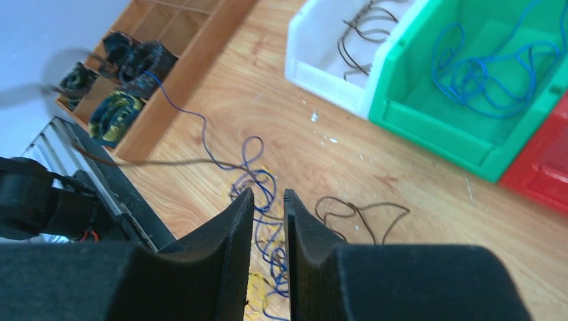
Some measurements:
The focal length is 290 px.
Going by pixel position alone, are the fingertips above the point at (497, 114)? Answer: No
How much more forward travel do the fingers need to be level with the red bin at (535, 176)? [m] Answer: 0.041 m
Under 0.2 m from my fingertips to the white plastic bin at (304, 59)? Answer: No
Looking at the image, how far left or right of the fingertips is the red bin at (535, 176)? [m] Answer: 0.187 m to the right
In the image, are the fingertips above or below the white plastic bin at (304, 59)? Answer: Below
